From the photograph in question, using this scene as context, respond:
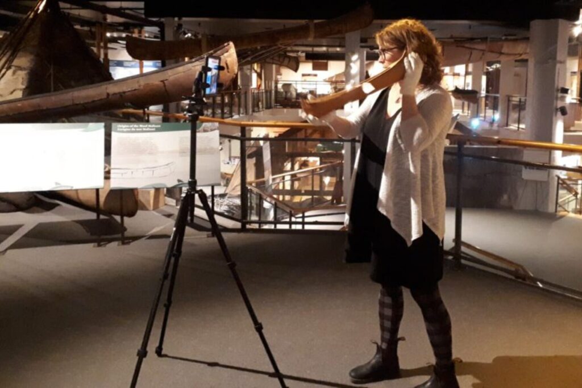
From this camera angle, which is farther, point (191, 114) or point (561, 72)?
point (561, 72)

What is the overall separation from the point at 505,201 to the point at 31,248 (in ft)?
24.7

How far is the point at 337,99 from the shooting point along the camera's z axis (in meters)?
2.12

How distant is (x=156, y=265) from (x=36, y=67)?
321cm

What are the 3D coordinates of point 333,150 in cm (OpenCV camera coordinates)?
(60, -61, 909)

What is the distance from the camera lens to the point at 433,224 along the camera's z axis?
2.21 m

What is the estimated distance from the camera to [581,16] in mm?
9938

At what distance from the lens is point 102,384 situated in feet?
8.41

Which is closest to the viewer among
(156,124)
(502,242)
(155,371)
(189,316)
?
(155,371)

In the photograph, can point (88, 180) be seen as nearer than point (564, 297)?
No

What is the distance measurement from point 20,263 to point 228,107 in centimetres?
1432

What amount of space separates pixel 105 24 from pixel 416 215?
8.25 meters

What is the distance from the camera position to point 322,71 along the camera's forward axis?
30.4 m

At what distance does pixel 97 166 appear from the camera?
4359 millimetres

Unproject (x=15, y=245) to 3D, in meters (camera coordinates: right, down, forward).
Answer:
(-1.97, 0.37, 4.59)

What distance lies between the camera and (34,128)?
4188 millimetres

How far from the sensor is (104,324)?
318cm

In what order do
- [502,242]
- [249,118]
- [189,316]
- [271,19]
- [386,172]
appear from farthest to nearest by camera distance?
[249,118] > [271,19] > [502,242] > [189,316] > [386,172]

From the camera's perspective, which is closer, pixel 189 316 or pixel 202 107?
pixel 202 107

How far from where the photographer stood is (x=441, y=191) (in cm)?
226

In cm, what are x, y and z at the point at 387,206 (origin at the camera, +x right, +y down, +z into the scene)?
(33, 4, 221)

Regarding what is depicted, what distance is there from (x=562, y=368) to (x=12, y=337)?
2.48 metres

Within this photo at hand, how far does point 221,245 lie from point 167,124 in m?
2.07
